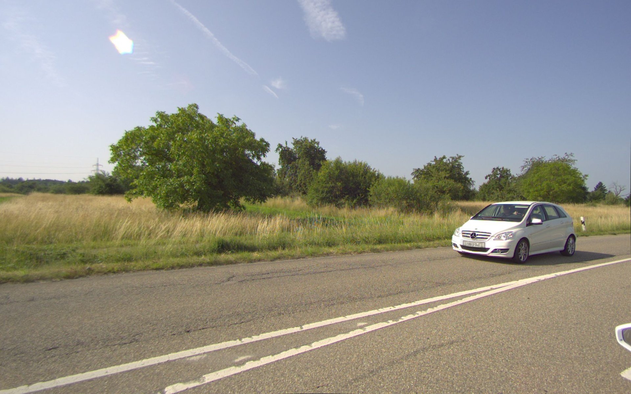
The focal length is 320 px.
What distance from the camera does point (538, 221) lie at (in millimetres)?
9008

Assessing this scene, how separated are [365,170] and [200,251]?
1172 inches

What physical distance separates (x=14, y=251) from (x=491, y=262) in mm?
11169

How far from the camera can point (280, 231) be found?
34.7 feet

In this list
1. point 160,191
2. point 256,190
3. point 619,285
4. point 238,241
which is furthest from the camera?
point 256,190

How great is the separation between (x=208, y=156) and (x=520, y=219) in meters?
16.1

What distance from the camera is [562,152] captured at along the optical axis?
67.7 metres

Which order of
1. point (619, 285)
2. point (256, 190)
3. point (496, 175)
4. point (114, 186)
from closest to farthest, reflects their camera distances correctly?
point (619, 285)
point (256, 190)
point (114, 186)
point (496, 175)

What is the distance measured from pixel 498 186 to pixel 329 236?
77475 millimetres

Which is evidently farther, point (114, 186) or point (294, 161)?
point (114, 186)

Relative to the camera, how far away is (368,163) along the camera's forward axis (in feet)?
139

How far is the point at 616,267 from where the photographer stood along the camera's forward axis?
293 inches

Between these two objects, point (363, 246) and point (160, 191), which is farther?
point (160, 191)

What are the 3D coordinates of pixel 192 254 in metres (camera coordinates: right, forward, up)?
(-3.36, 8.70, -1.42)

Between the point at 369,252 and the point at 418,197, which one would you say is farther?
the point at 418,197

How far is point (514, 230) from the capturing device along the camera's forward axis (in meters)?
8.84

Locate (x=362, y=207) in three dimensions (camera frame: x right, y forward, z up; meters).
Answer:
(4.64, 33.72, -0.76)

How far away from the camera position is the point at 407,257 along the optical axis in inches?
330

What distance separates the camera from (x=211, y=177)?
20567 millimetres

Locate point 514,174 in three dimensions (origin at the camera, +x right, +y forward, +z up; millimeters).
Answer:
(44793, 73628, 5520)

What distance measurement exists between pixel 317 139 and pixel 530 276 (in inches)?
1799

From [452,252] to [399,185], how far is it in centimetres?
2206

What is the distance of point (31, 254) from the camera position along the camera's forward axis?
7.61 meters
